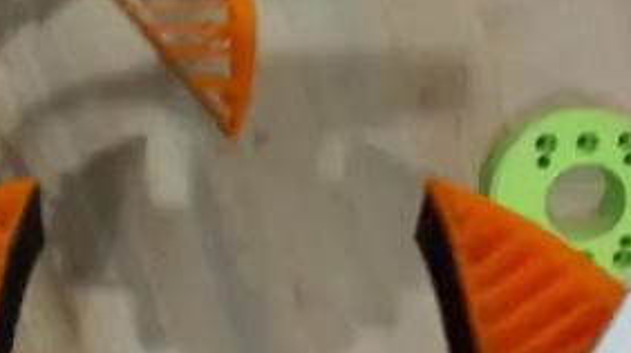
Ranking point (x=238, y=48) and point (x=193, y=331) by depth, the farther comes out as point (x=193, y=331).
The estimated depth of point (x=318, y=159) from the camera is 408 mm.
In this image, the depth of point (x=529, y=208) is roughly 404 mm.
